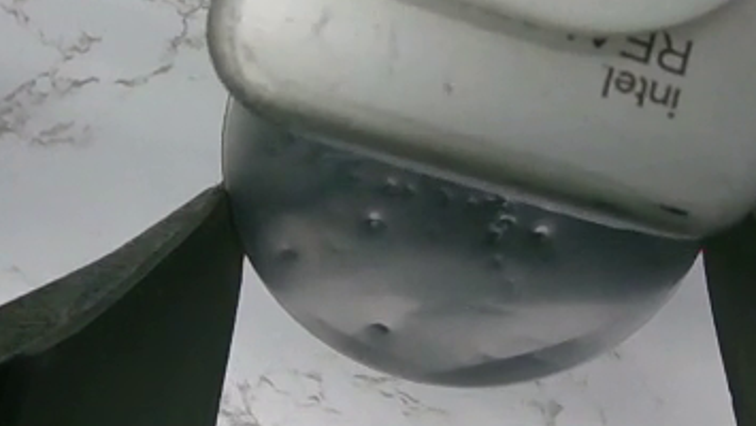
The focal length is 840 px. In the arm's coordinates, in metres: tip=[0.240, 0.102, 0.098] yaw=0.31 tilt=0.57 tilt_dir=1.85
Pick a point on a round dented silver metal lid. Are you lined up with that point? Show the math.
Round dented silver metal lid: at (439, 282)
Where the gripper would land: (475, 218)
Gap right in the image ≈ -0.007 m
Gap up in the image ≈ -0.008 m
Image right, in the arm's axes = (cos(yaw), sin(yaw)) = (cos(0.31), sin(0.31)) = (0.952, 0.305)
Image up, in the arm's axes = (-sin(yaw), cos(yaw)) = (-0.305, 0.952)
Move = gap right × image right + gap up × image up = -0.007 × (0.952, 0.305) + (-0.008) × (-0.305, 0.952) = (-0.004, -0.010) m
Target = tip + move = (0.240, 0.102) + (-0.004, -0.010) = (0.236, 0.092) m
Length of the move = √((-0.004)² + (-0.010)²) = 0.011 m
Lined up (within 0.02 m)? 0.011 < 0.02, so yes
